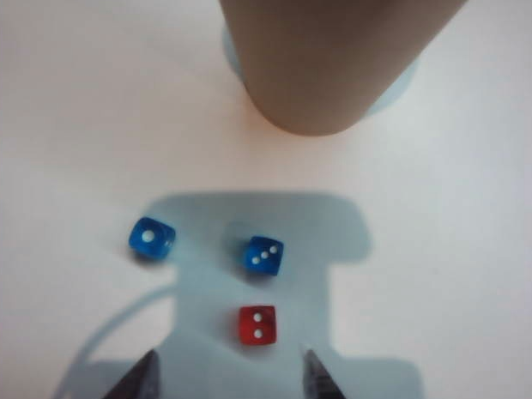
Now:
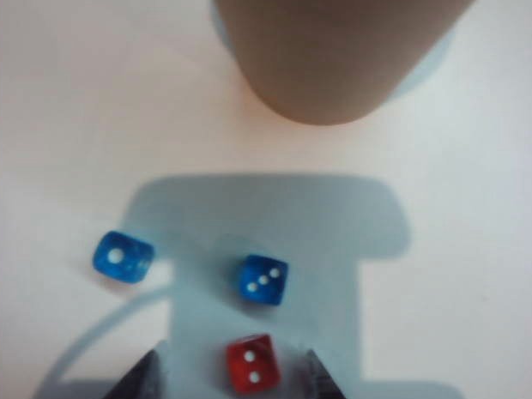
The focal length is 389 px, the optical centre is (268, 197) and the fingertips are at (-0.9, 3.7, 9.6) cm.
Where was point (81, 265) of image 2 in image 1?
[117, 245]
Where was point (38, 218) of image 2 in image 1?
[79, 208]
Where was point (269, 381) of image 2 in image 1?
[269, 339]
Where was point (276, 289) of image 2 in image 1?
[274, 263]
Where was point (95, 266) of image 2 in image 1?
[130, 244]
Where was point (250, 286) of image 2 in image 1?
[254, 259]
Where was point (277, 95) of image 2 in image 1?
[276, 112]
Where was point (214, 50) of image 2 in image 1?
[225, 73]
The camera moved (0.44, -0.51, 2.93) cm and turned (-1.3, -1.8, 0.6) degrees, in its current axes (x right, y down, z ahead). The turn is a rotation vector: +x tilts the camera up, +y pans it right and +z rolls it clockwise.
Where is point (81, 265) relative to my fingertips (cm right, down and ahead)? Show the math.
Match in image 1: (117, 245)
Lens distortion: small
Corrected for the turn = (117, 245) rotated by (1.3, 1.8, -0.6) degrees = (132, 237)
Shift in x = 132 - 81 = 51 px
Pixels from centre = 132 - 268 = -136 px
Depth = (focal length * move right - pixels from centre * move ahead) / shift = (389 * 0.44 - (-136) * 2.93) / 51 = (171.16 - (-398.48)) / 51 = 569.64 / 51 = 11.2 cm
Right of the camera = (x - centre x) * depth / focal length = (81 - 268) * 11.2 / 389 = -5.4 cm
Down from the camera = (y - centre y) * depth / focal length = (265 - 197) * 11.2 / 389 = 2.0 cm
Offset = (right, down, depth) - fingertips = (-5.4, 2.0, 11.2) - (-0.9, 3.7, 9.6) = (-4.5, -1.7, 1.6) cm
Would closing now pinch that exact spot? no
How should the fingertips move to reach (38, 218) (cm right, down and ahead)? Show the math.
Match in image 1: (79, 208)
Lens distortion: small
Corrected for the turn = (79, 208) rotated by (1.3, 1.8, -0.6) degrees = (94, 201)
Shift in x = 94 - 38 = 56 px
Pixels from centre = 94 - 268 = -174 px
Depth = (focal length * move right - pixels from centre * move ahead) / shift = (389 * 0.44 - (-174) * 2.93) / 56 = (171.16 - (-509.82)) / 56 = 680.98 / 56 = 12.2 cm
Right of the camera = (x - centre x) * depth / focal length = (38 - 268) * 12.2 / 389 = -7.2 cm
Down from the camera = (y - centre y) * depth / focal length = (218 - 197) * 12.2 / 389 = 0.7 cm
Offset = (right, down, depth) - fingertips = (-7.2, 0.7, 12.2) - (-0.9, 3.7, 9.6) = (-6.3, -3.0, 2.6) cm
Would closing now pinch that exact spot? no
